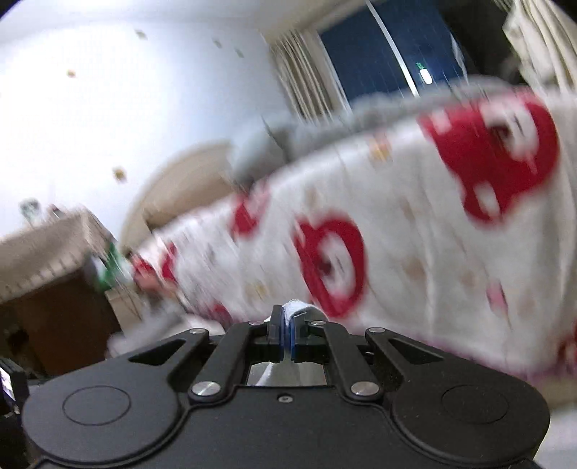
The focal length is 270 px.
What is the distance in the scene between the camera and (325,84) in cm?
220.8

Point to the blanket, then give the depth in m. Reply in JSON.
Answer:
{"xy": [415, 253], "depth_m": 0.417}

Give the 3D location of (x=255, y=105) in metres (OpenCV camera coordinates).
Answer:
(-0.237, -1.340, 2.187)

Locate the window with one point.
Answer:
(379, 58)

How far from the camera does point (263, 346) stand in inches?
3.64

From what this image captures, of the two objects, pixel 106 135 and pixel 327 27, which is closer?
pixel 106 135

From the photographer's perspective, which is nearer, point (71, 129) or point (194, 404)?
point (194, 404)

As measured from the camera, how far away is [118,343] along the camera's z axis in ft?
2.20

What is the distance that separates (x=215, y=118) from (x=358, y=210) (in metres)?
1.90

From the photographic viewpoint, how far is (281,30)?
2170 mm

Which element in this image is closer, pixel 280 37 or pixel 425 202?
pixel 425 202

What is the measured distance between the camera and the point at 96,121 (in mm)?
1361

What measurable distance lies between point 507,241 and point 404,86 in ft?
7.04

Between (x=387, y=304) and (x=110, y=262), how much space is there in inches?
48.54

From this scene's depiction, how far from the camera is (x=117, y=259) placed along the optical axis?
46.42 inches

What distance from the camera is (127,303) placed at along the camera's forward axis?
115.8 cm

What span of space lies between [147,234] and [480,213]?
1564 millimetres

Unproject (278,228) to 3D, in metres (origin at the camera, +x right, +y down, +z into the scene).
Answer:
(-0.006, -0.057, 0.645)

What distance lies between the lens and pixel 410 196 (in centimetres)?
40.2
